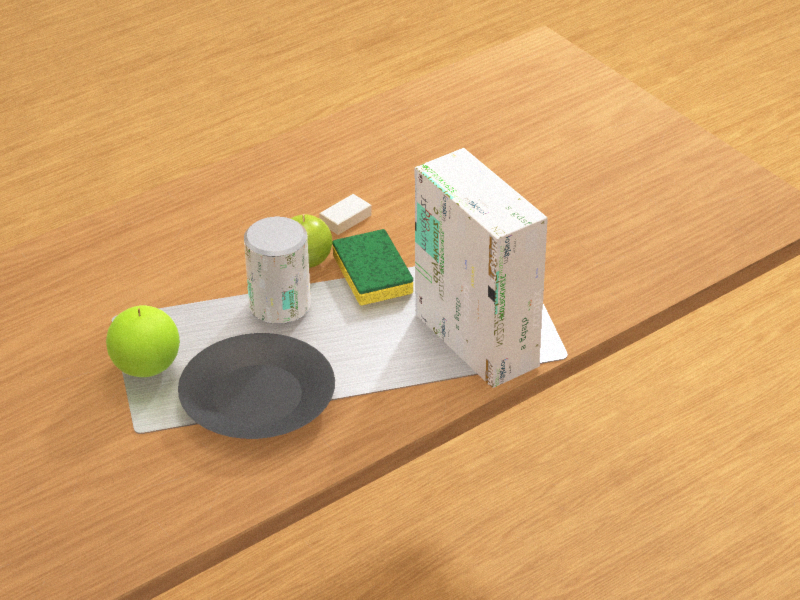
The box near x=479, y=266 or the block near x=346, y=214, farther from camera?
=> the block
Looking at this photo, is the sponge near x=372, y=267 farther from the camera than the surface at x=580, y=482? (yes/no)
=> no
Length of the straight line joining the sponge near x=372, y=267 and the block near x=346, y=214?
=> about 0.12 meters
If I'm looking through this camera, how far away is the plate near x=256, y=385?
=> about 2.13 meters
